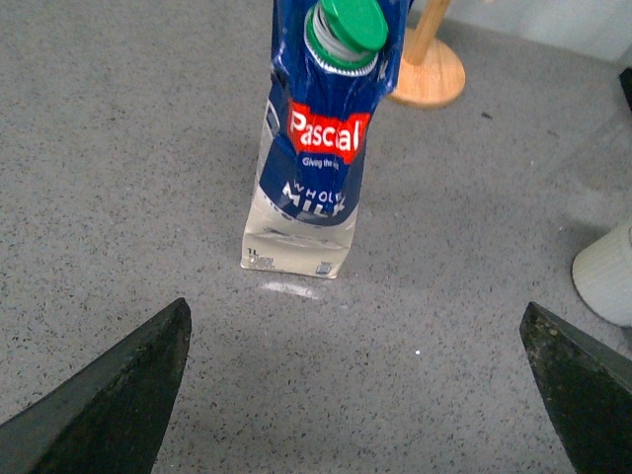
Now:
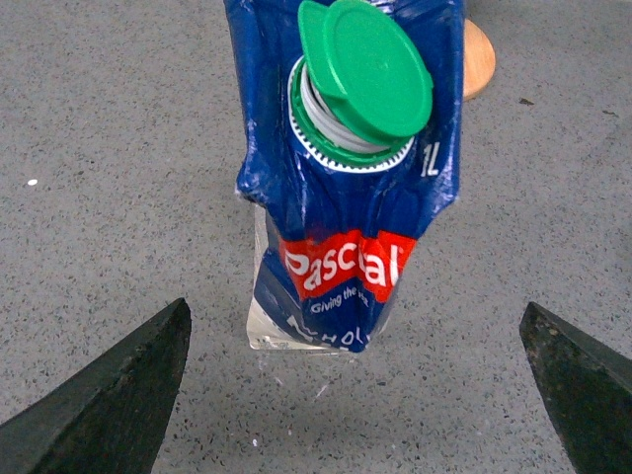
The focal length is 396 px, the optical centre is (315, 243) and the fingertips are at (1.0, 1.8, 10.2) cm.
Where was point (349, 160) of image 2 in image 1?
[336, 63]
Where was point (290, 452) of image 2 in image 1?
[264, 347]
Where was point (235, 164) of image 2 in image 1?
[243, 130]
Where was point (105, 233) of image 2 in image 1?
[129, 167]
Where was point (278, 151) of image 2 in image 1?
[296, 52]
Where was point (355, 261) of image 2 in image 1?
[333, 141]
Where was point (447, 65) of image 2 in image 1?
[397, 19]
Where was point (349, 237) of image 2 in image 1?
[331, 122]
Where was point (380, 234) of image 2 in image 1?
[350, 117]
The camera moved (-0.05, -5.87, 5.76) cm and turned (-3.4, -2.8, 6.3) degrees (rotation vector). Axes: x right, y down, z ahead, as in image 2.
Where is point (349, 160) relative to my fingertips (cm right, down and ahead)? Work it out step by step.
Same point in image 1: (336, 63)
Lens distortion: small
With the camera's turn undone = (336, 63) rotated by (3.4, 2.8, -6.3) degrees = (334, 31)
Shift in y = 31 - 160 = -129 px
Pixels from centre = 31 - 243 = -212 px
Depth = (focal length · move down - pixels from centre · move ahead) / shift = (396 · (-5.87) - (-212) · 5.76) / (-129) = (-2324.52 - (-1221.12)) / (-129) = -1103.4 / (-129) = 8.6 cm
Right of the camera = (x - centre x) · depth / focal length = (349 - 315) · 8.6 / 396 = 0.7 cm
Down from the camera = (y - centre y) · depth / focal length = (160 - 243) · 8.6 / 396 = -1.8 cm
From the fingertips = (right, down, depth) - fingertips = (0.7, -1.8, 8.6) - (1.0, 1.8, 10.2) = (-0.3, -3.6, -1.6) cm
Would closing now pinch that exact spot? no
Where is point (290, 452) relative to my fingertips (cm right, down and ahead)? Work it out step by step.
Same point in image 1: (264, 347)
Lens distortion: small
With the camera's turn undone = (264, 347) rotated by (3.4, 2.8, -6.3) degrees = (294, 326)
Shift in y = 326 - 452 = -126 px
Pixels from centre = 326 - 243 = 83 px
Depth = (focal length · move down - pixels from centre · move ahead) / shift = (396 · (-5.87) - 83 · 5.76) / (-126) = (-2324.52 - 478.08) / (-126) = -2802.6 / (-126) = 22.2 cm
Right of the camera ≈ -1.4 cm
Down from the camera ≈ 11.9 cm
From the fingertips = (right, down, depth) - fingertips = (-1.4, 11.9, 22.2) - (1.0, 1.8, 10.2) = (-2.4, 10.1, 12.0) cm
Would closing now pinch that exact spot? no
